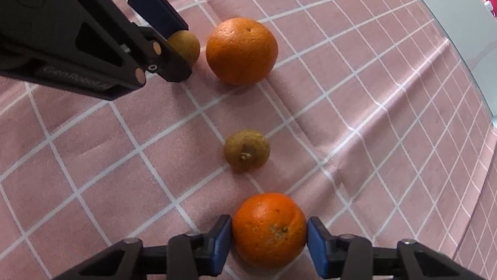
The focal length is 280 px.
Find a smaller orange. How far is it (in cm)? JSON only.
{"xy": [269, 224], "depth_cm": 12.8}
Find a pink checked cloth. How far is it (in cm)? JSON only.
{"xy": [372, 113], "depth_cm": 23.5}
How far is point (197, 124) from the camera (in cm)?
17.4
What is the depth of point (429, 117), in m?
0.278
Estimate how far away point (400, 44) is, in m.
0.289
